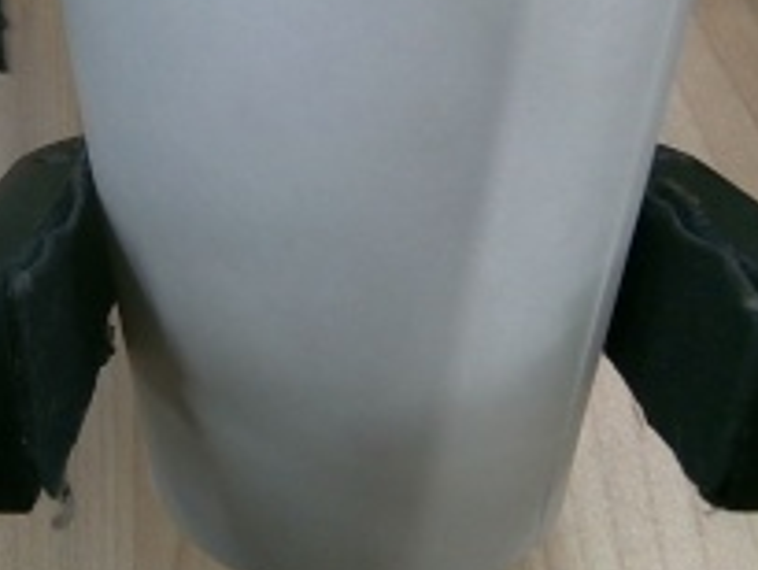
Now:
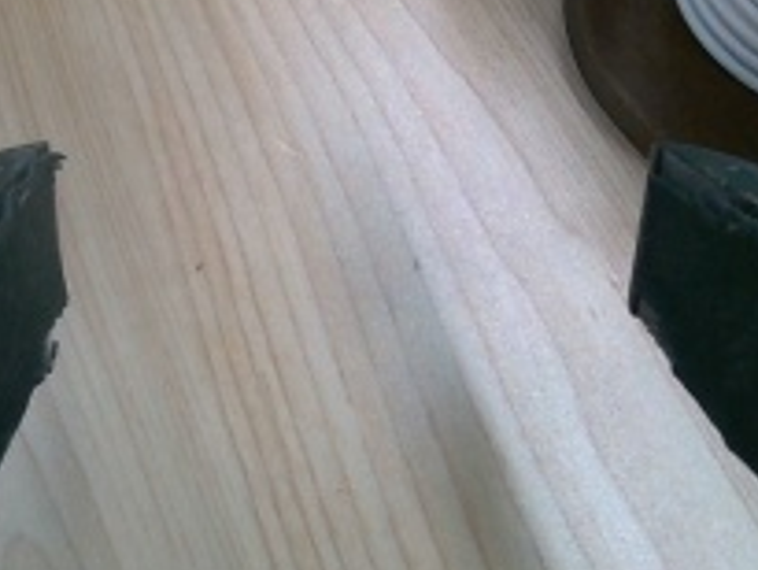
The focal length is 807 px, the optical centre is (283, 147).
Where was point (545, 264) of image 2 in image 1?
out of view
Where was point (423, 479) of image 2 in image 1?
out of view
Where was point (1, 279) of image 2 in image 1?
on the gripper
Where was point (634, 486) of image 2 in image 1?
out of view
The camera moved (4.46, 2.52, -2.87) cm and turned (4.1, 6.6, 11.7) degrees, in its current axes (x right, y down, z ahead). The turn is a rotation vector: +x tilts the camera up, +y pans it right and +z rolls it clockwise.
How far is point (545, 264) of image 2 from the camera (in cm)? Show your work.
In image 1: out of view, so can't triangulate
Estimated depth ≈ 16.9 cm
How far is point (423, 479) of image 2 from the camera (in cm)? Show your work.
In image 1: out of view, so can't triangulate
Estimated depth ≈ 15.3 cm
